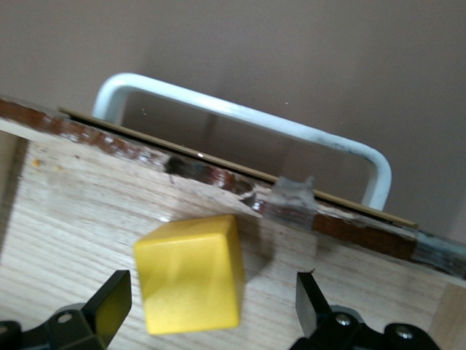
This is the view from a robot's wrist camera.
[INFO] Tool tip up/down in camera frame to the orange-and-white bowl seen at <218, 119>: no orange-and-white bowl in view
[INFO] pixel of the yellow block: <190, 273>
